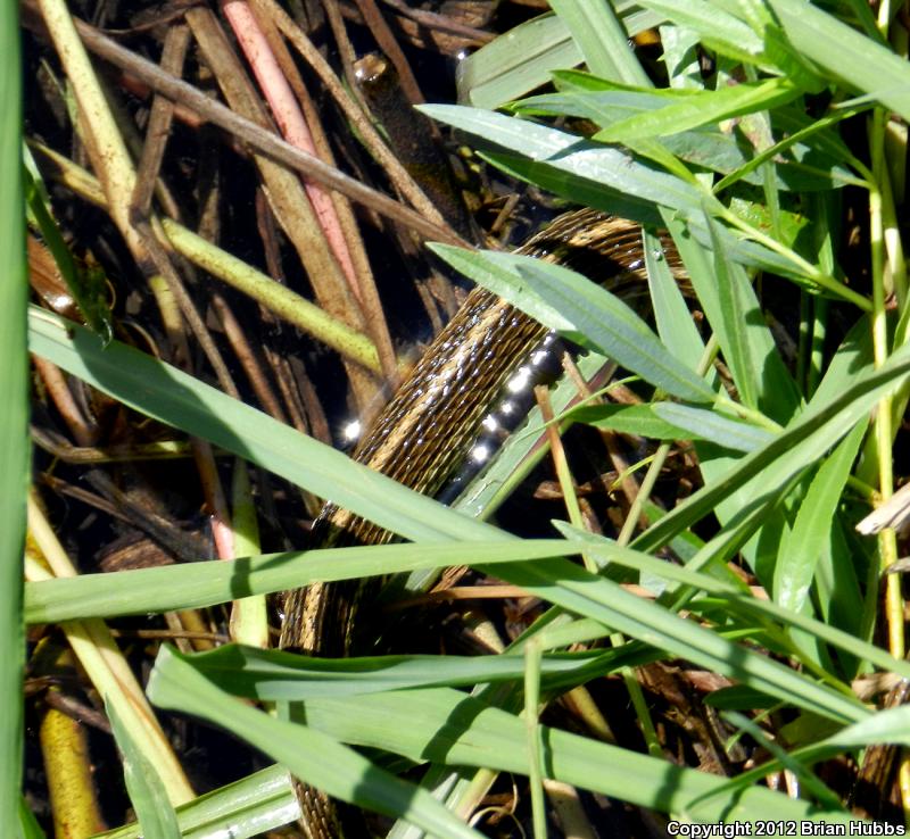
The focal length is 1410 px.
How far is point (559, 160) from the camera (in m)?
0.377
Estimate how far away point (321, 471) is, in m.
0.308
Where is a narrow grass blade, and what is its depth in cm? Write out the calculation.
Position in the image: (567, 752)
Edges: (312, 702), (844, 820)
Span in pixels = √((844 − 312)² + (820 − 702)²) = 545 px
Actual span ≈ 12.0 cm
Distance from the camera = focal length × actual span ÷ span in pixels = 1410 × 12.0 ÷ 545 = 31.0 cm
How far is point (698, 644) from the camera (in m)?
0.284
